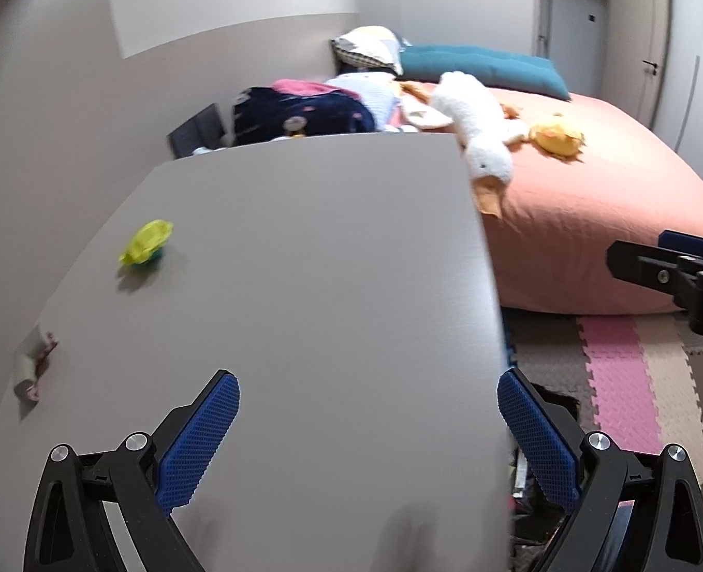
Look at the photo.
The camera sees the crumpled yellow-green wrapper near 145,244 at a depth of 0.255 m.
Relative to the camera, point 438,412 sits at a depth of 0.156 m.
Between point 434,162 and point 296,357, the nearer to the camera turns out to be point 296,357.
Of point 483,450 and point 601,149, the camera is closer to point 483,450.
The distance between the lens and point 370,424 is 0.157 m.
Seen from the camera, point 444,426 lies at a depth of 0.150 m.
